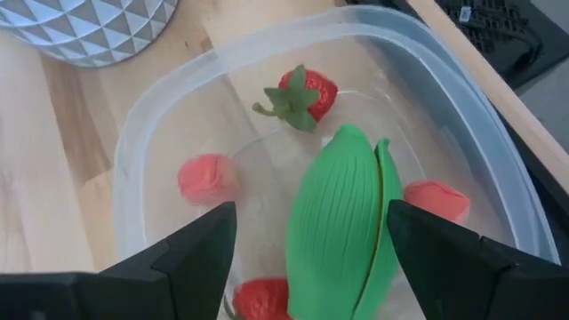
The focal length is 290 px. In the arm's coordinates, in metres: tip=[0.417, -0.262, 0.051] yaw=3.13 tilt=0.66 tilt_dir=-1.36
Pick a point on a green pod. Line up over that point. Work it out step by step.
Green pod: pixel (342, 221)
Spot straight below the gripper: (314, 213)
Offset right in the image ≈ 0.011 m
Offset up in the image ≈ -0.004 m
Image right, in the arm's axes = (cos(yaw), sin(yaw)) = (cos(3.13), sin(3.13)) = (-1.000, 0.012)
Image up, in the arm's axes = (-sin(yaw), cos(yaw)) = (-0.012, -1.000)
Move = offset right * image right + offset up * image up = 0.011 * (-1.000, 0.012) + (-0.004) * (-0.012, -1.000) = (-0.011, 0.004) m
Target = tip + move = (0.417, -0.262) + (-0.011, 0.004) = (0.406, -0.258) m
Length of the move = sqrt((-0.011)^2 + 0.004^2) = 0.012 m
Already lined up (within 0.02 m)? 0.012 < 0.02, so yes
